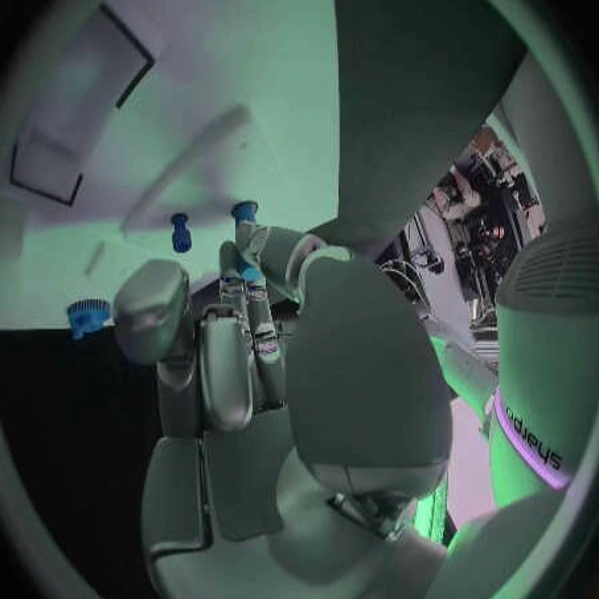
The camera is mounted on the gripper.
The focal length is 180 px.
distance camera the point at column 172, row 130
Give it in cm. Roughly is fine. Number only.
6
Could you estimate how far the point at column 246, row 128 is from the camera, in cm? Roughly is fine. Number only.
8
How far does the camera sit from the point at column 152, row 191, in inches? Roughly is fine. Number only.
3
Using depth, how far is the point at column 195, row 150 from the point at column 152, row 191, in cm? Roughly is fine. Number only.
3
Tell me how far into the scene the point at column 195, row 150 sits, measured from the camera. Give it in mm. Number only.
72
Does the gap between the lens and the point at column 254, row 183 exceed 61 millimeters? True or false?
True
